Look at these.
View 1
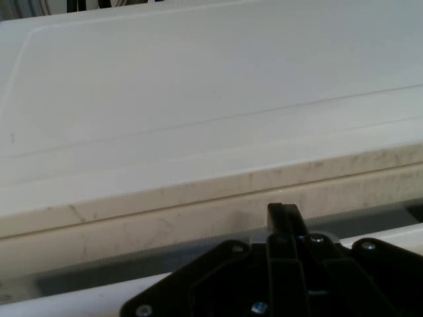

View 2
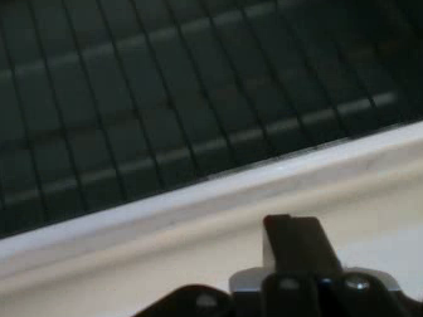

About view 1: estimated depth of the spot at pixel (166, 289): 10.9 centimeters
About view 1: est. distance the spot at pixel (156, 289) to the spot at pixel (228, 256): 2.7 centimeters
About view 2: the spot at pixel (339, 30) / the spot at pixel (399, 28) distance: 4.0 centimeters
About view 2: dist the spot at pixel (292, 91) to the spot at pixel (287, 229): 34.3 centimeters
